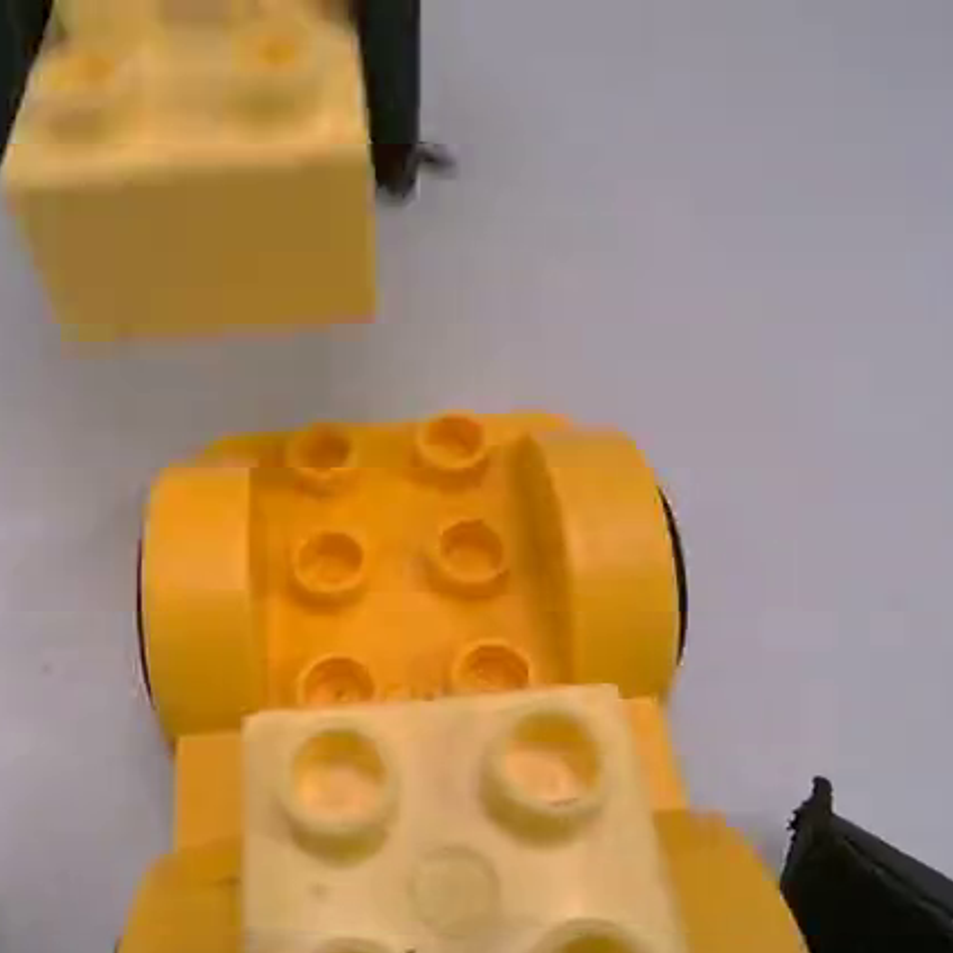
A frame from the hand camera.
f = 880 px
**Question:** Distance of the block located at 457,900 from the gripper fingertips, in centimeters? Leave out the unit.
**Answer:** 3.1

